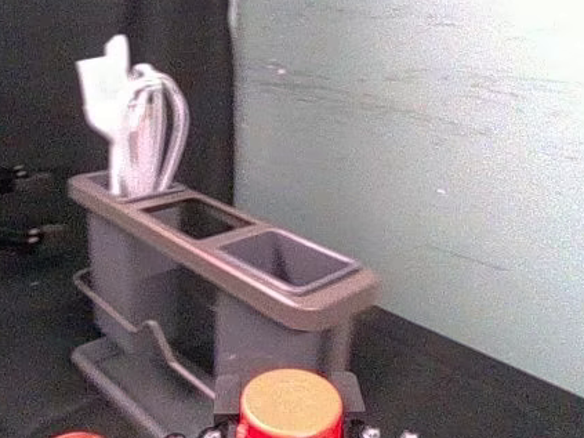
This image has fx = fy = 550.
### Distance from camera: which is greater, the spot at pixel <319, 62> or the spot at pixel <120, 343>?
the spot at pixel <319, 62>

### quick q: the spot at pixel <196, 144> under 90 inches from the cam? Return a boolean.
true

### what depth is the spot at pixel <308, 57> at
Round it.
35 inches

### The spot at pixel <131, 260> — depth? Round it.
14 inches

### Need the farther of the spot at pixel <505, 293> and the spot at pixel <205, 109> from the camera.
the spot at pixel <205, 109>

